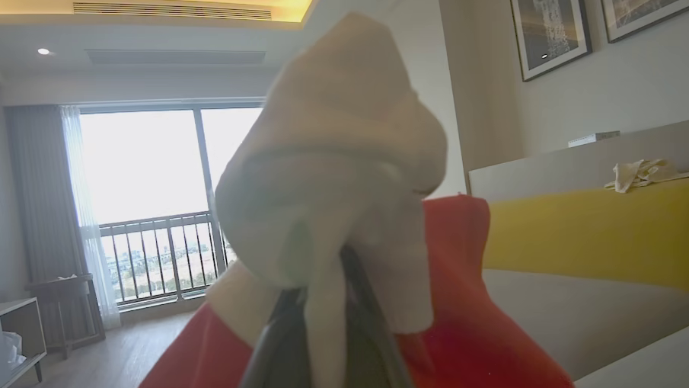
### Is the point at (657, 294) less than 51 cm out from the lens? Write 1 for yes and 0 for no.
0

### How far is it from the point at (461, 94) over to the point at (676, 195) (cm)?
approximately 147 cm

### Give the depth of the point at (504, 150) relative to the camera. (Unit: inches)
approximately 96 in

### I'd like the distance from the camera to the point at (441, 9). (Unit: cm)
approximately 243 cm

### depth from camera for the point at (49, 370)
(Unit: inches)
approximately 84 in

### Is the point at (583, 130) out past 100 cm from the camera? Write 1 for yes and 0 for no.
1

